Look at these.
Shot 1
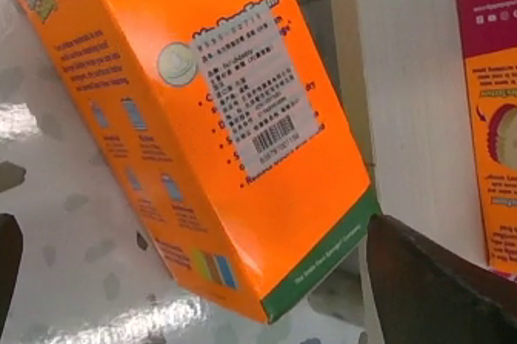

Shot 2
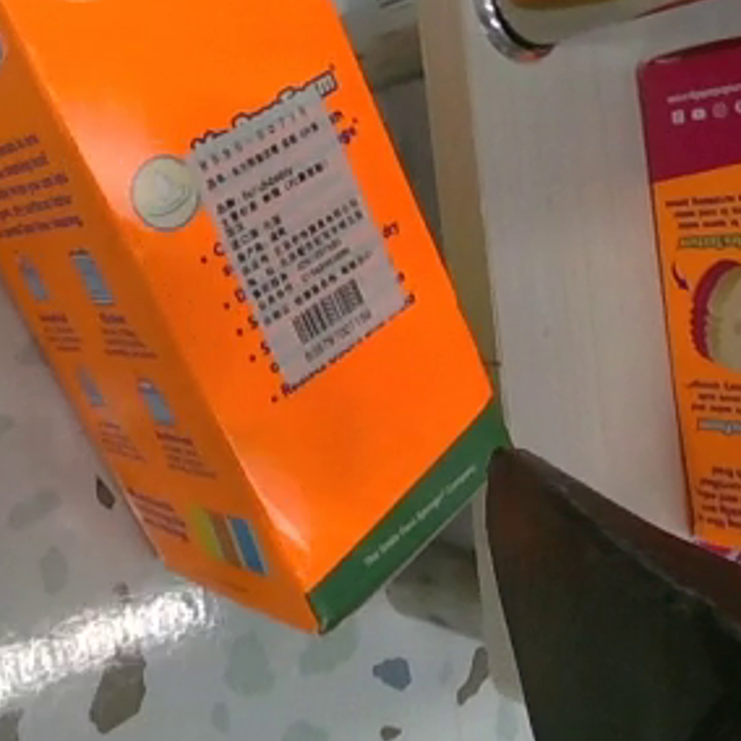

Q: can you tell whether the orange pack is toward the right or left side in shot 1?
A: left
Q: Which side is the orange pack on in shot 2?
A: left
